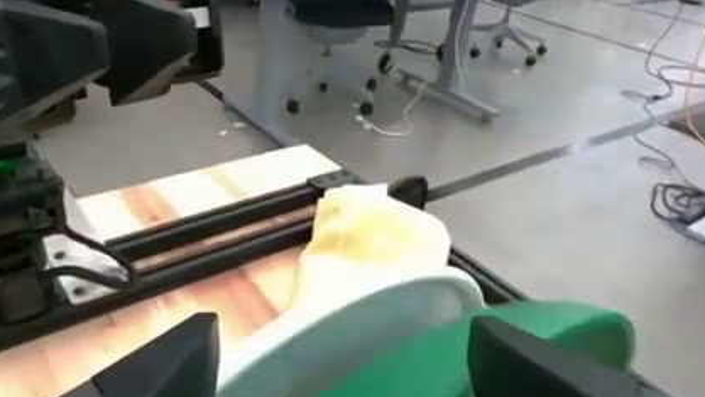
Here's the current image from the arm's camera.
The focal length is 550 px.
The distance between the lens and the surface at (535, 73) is 3.61 m.
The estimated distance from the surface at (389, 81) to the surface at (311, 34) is 0.74 m.
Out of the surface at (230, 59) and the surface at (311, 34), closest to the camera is the surface at (311, 34).
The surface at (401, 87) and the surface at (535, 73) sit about 1.02 m from each other.
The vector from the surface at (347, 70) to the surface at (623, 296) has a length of 1.95 m.
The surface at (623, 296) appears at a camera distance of 1.79 m.
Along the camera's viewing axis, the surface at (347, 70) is 3.17 m out.
